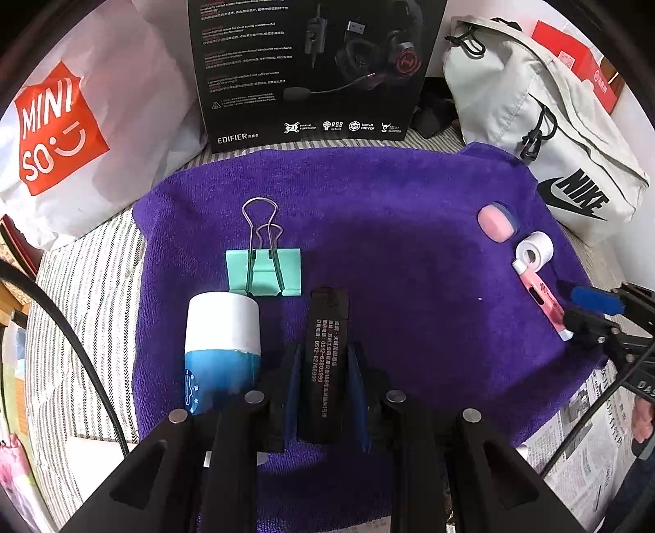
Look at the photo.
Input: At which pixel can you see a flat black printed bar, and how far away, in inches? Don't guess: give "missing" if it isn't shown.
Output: (323, 352), 5 inches
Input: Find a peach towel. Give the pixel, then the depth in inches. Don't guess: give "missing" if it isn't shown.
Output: missing
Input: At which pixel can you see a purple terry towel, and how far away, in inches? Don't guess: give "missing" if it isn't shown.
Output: (389, 229), 7 inches
